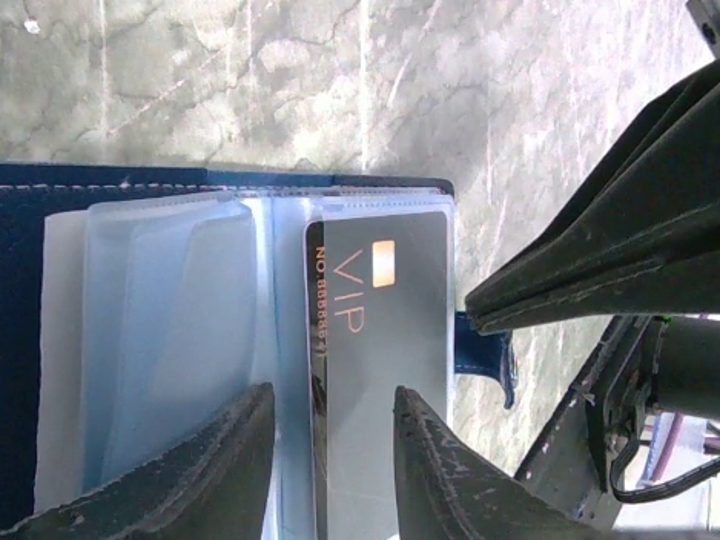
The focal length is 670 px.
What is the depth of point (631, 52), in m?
0.365
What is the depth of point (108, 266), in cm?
11.1
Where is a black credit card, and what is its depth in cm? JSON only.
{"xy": [375, 258], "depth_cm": 15.7}
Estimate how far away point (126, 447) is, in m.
0.118
